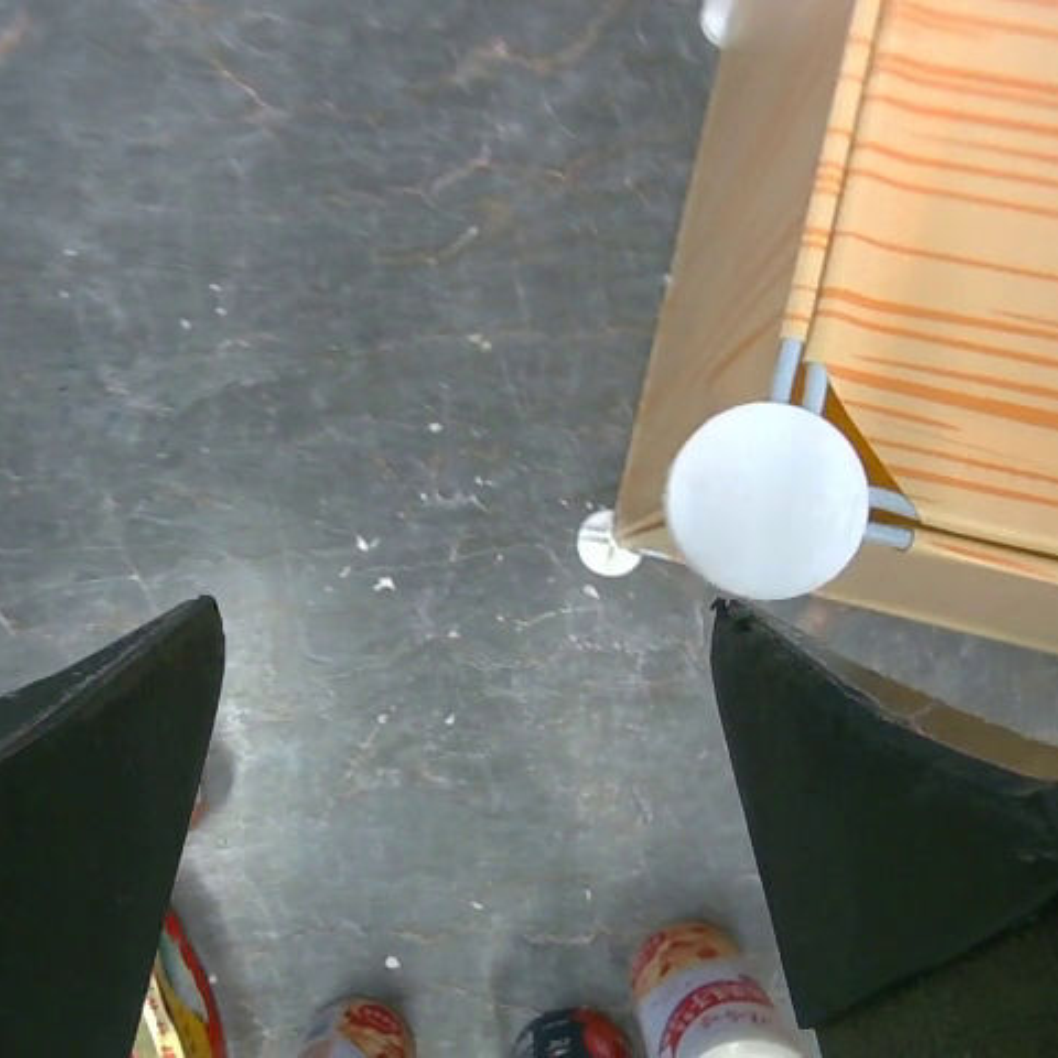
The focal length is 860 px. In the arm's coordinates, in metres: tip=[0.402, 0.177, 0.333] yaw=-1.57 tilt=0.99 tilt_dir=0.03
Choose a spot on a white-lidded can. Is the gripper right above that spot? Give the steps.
White-lidded can: pixel (702, 1008)
Where the gripper would land: (491, 623)
Offset right in the image ≈ 0.091 m
Offset up in the image ≈ -0.164 m
Image right, in the arm's axes = (cos(yaw), sin(yaw)) = (cos(-1.57), sin(-1.57)) = (0.001, -1.000)
Image up, in the arm's axes = (-sin(yaw), cos(yaw)) = (1.000, 0.001)
Move = offset right × image right + offset up × image up = 0.091 × (0.001, -1.000) + (-0.164) × (1.000, 0.001) = (-0.164, -0.091) m
Target = tip + move = (0.402, 0.177) + (-0.164, -0.091) = (0.238, 0.086) m
Distance to move = √((-0.164)² + (-0.091)²) = 0.188 m
Lined up (within 0.02 m)? 0.188 ≥ 0.02, so no
